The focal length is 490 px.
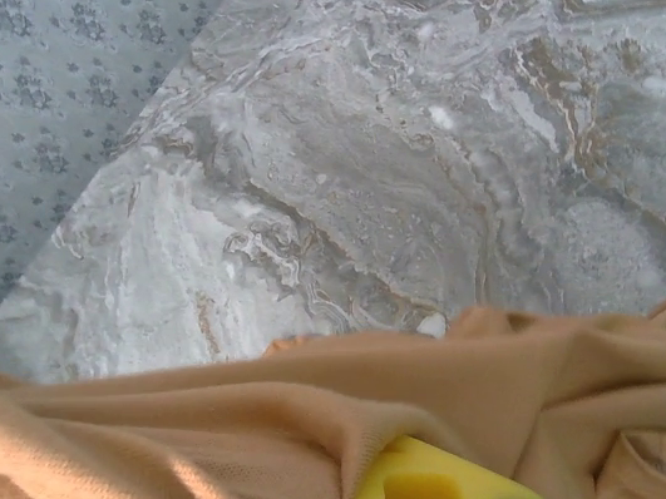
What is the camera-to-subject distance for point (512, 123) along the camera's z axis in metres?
0.366

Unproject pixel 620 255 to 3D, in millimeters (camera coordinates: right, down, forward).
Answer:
(170, 3, 287)

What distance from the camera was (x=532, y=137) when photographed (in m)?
0.352

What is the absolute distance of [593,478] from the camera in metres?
0.217

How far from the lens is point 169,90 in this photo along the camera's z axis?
2.136ft

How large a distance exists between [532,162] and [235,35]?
447mm

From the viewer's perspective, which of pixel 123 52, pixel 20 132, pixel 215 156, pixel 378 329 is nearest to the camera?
pixel 378 329

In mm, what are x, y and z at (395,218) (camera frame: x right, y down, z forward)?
(48, -24, 379)

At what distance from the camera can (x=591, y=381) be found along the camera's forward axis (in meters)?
0.218

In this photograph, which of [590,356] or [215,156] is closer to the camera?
[590,356]

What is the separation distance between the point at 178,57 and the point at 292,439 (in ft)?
2.527

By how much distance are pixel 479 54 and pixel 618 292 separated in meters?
0.236

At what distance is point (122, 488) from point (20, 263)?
74.9 cm

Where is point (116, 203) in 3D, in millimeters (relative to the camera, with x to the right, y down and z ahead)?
(-260, -55, 590)

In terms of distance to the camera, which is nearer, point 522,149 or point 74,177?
point 522,149

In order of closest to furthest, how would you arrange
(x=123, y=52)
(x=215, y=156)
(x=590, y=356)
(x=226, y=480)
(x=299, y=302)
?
1. (x=226, y=480)
2. (x=590, y=356)
3. (x=299, y=302)
4. (x=215, y=156)
5. (x=123, y=52)

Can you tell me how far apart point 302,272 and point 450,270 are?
12.3 cm

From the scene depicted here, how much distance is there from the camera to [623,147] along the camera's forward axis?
31.6cm

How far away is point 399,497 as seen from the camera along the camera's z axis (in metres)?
0.071

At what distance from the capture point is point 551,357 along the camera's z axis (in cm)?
21.2

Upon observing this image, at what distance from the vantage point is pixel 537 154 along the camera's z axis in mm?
344

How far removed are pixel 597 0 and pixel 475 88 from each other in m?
0.110

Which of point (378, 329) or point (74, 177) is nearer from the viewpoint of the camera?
point (378, 329)
